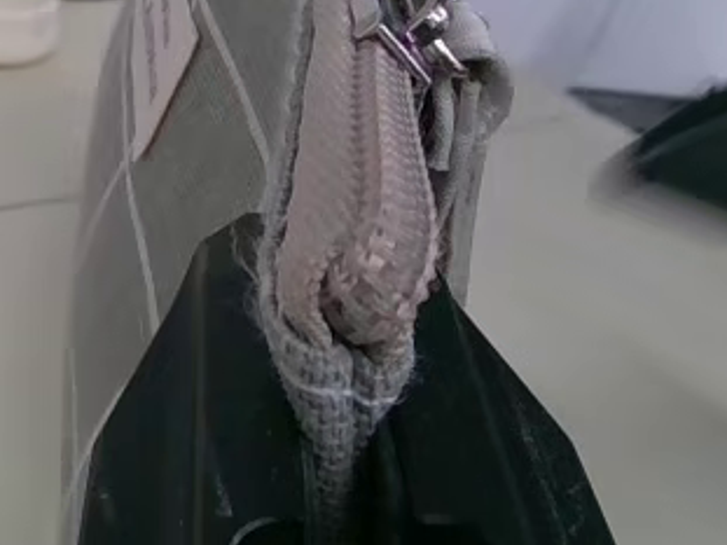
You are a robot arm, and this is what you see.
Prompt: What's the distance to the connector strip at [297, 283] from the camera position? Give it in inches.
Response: Not visible.

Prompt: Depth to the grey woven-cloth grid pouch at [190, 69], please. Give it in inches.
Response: ~5.1 inches.

